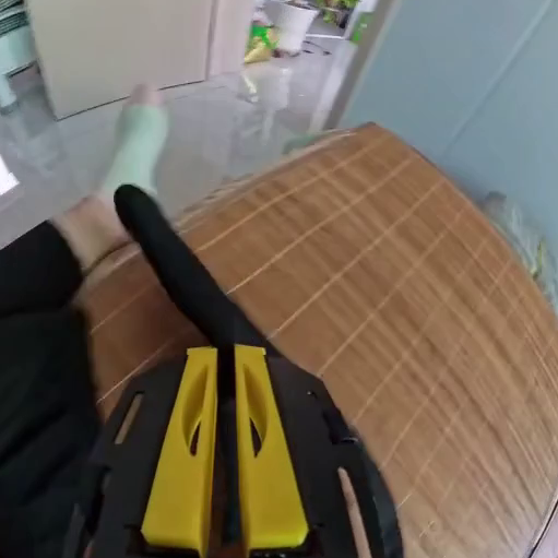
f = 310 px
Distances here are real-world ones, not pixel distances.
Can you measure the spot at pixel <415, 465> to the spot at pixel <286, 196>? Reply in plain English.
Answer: It's about 36.8 centimeters.
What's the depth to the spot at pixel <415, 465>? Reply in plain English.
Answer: I'd estimate 28.1 centimeters.
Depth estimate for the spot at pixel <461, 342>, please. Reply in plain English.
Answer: Its depth is about 37.6 centimeters.
